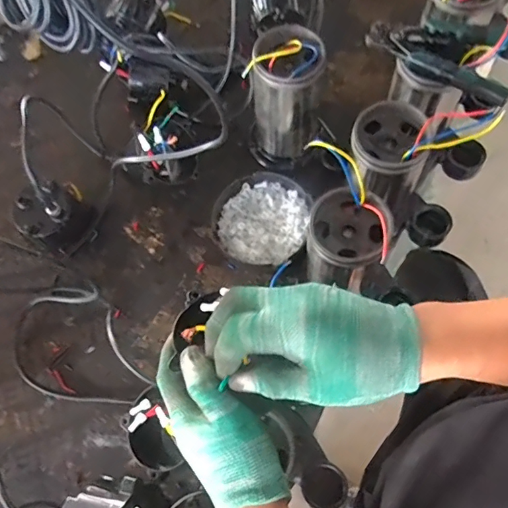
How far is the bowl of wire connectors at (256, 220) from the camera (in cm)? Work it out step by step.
Endpoints: (212, 220), (310, 220)
True size ≈ 14.5 cm
Size in pixels = 310 − 212 = 98 px
Focal length ≈ 450 px
Distance = focal length × true size / size in pixels = 450 × 14.5 / 98 = 66.6 cm
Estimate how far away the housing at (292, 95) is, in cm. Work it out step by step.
Endpoints: (290, 24), (269, 166)
True size ≈ 20.0 cm
Size in pixels = √((290 − 269)² + (166 − 24)²) = 144 px
Distance = focal length × true size / size in pixels = 450 × 20.0 / 144 = 62.5 cm
